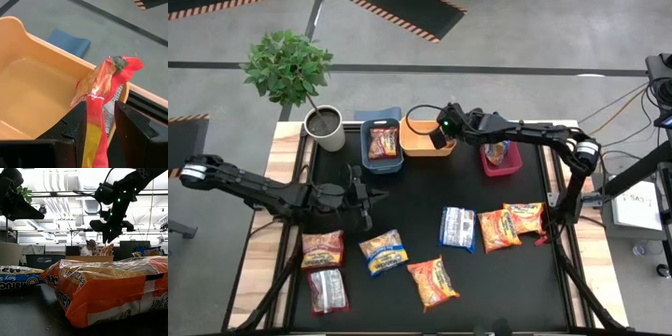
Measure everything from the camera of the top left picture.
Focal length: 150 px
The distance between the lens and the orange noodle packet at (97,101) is 12.8 cm.
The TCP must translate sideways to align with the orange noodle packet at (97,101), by 0.4 cm to the left.
